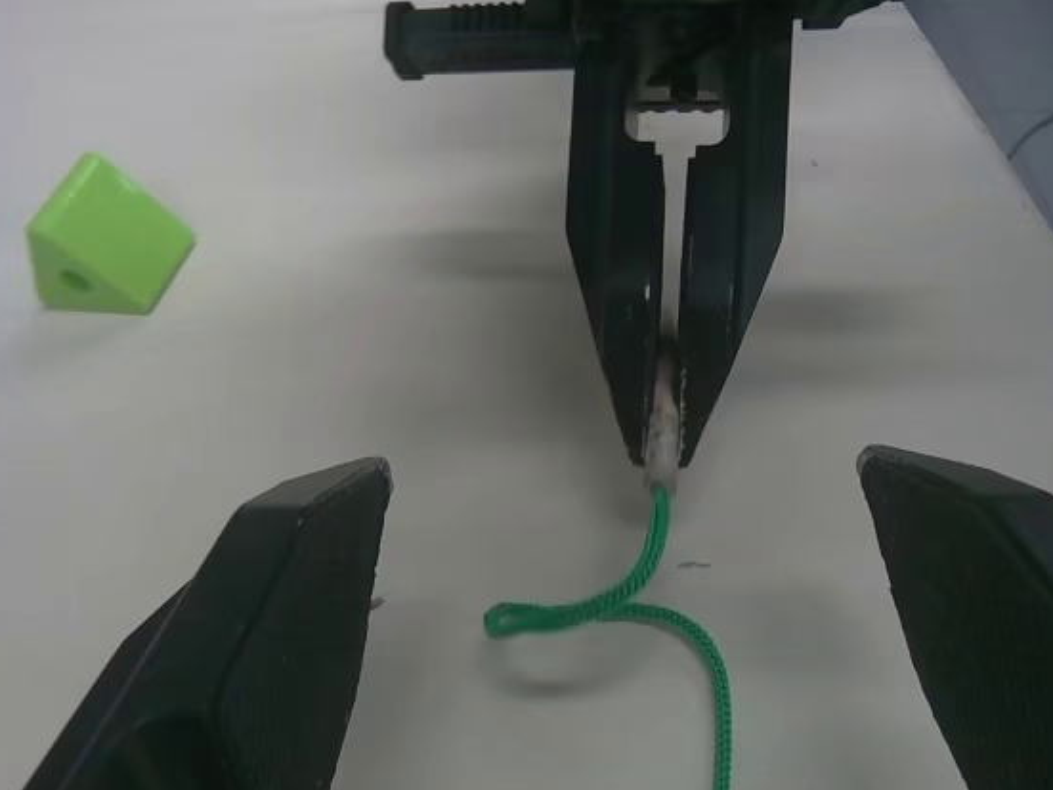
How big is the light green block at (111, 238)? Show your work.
True span ~ 3.9 cm
Edge pixels: (57, 309), (146, 194)
Span in pixels = sqrt((146 - 57)**2 + (309 - 194)**2) = 145 px
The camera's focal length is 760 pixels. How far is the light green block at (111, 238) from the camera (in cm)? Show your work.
Depth = focal length * true span / span in pixels = 760 * 3.9 / 145 = 20.4 cm
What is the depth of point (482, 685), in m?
0.131
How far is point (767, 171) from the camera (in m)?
0.121
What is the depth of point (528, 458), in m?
0.157
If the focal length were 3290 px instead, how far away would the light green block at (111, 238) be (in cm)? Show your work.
Depth = focal length * true span / span in pixels = 3290 * 3.9 / 145 = 88.5 cm
